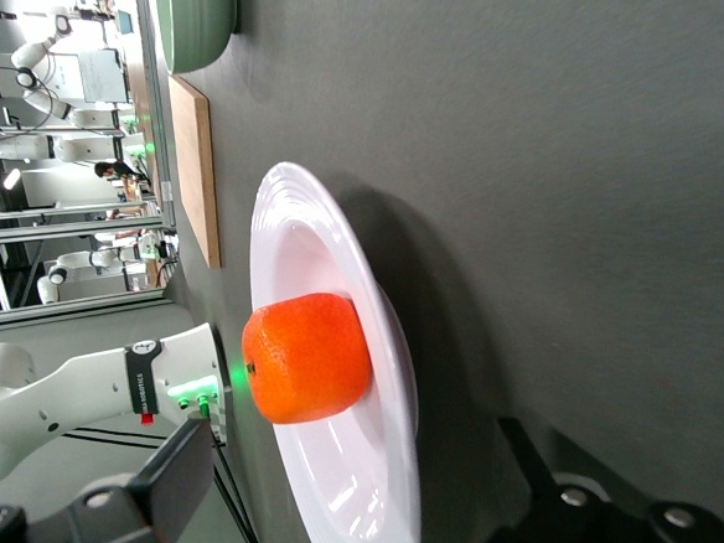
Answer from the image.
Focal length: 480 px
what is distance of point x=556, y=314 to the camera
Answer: Around 13.0 cm.
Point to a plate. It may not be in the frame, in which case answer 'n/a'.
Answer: x=346, y=275
